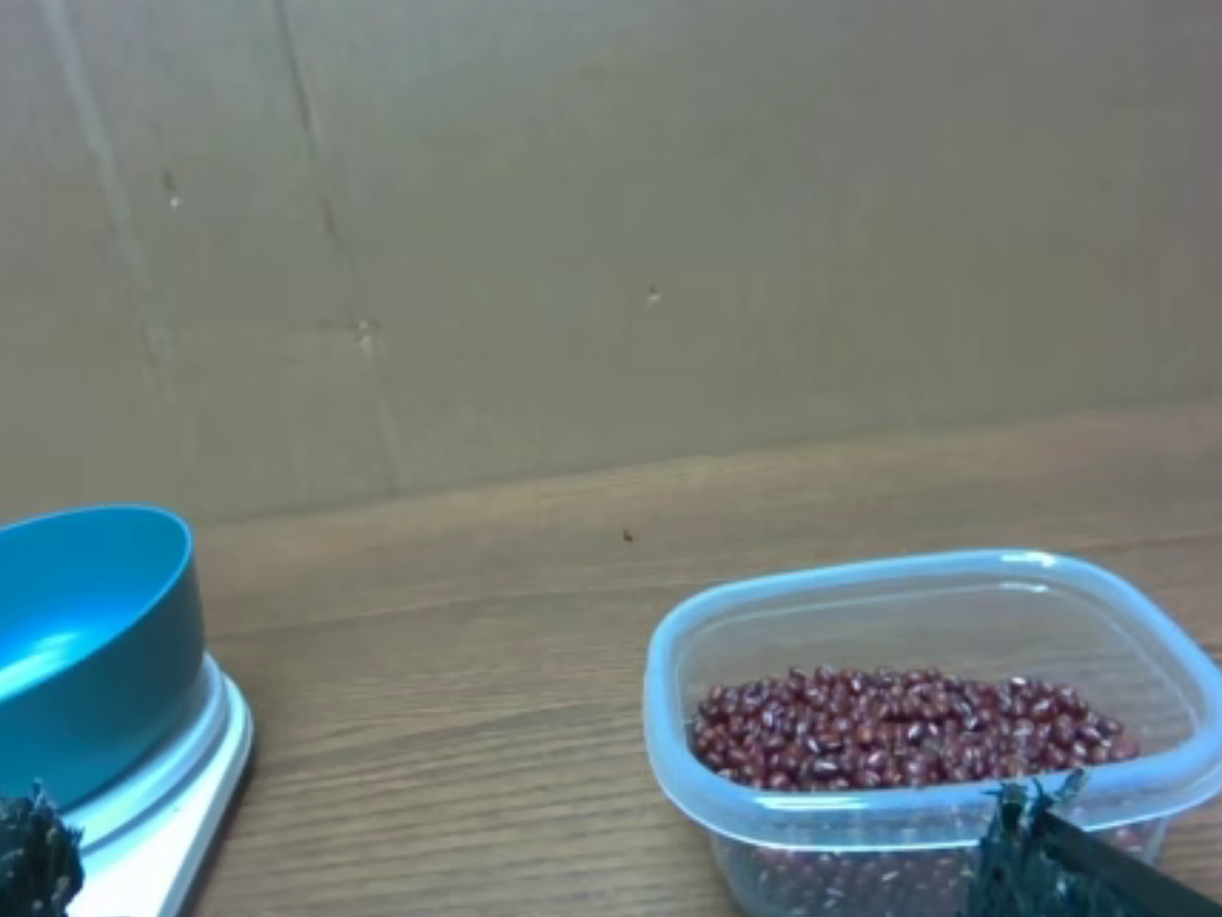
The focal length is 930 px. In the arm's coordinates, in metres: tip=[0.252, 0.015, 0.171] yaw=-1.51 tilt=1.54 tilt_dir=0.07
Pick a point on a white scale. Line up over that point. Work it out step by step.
White scale: pixel (152, 815)
Where the gripper would land: below the image
Error right in the image ≈ -0.179 m
Error up in the image ≈ 0.192 m
Image right, in the arm's axes = (cos(yaw), sin(yaw)) = (cos(-1.51), sin(-1.51)) = (0.061, -0.998)
Image up, in the arm's axes = (-sin(yaw), cos(yaw)) = (0.998, 0.061)
Move = error right × image right + error up × image up = -0.179 × (0.061, -0.998) + 0.192 × (0.998, 0.061) = (0.181, 0.190) m
Goal = tip + move = (0.252, 0.015) + (0.181, 0.190) = (0.433, 0.205) m
Distance to move = √(0.181² + 0.190²) = 0.262 m
Lined up before the move (within 0.02 m)? 0.262 ≥ 0.02, so no
